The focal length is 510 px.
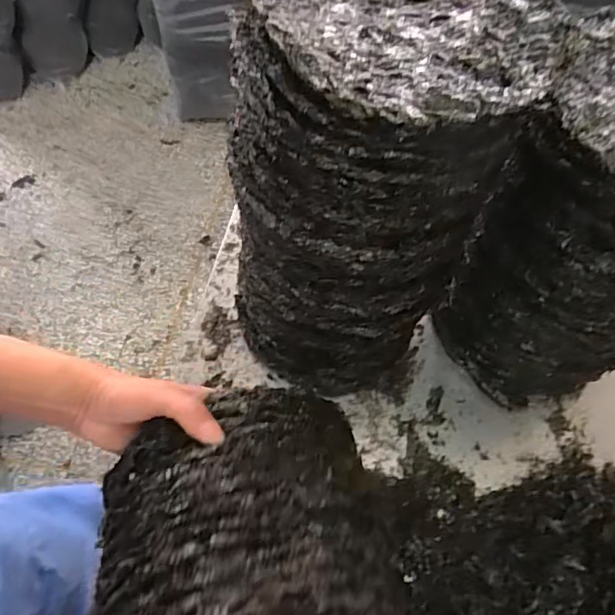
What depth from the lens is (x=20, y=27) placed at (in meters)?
2.022

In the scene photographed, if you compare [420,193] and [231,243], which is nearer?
[420,193]

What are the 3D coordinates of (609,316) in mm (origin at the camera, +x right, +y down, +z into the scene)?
(242, 7, 412)

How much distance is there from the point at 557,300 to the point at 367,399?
0.246m

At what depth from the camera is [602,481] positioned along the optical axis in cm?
54.6

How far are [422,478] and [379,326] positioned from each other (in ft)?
0.638

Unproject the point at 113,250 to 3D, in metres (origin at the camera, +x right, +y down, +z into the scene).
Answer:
(-0.622, -0.183, 1.645)

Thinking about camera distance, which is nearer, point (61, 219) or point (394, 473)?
point (394, 473)

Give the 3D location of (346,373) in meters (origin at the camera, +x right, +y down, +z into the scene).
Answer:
(0.042, 0.070, 0.558)

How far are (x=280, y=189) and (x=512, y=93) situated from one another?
15.3 centimetres

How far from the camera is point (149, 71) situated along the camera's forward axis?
2262 mm

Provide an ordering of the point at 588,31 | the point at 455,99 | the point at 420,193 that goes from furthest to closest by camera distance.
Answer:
the point at 588,31
the point at 420,193
the point at 455,99

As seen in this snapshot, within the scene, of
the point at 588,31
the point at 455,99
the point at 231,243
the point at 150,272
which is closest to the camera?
the point at 455,99

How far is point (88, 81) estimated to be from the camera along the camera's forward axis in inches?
86.69

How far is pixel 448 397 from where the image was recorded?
1.946 ft

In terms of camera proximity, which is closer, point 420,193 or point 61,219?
point 420,193

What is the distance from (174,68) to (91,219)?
0.667m

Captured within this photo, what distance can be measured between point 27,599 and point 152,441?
6.51 inches

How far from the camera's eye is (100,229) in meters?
1.702

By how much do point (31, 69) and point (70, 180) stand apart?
26.99 inches

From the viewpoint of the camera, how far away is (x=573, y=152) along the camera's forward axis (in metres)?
0.321

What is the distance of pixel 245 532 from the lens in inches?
11.97

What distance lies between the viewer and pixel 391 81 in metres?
0.285
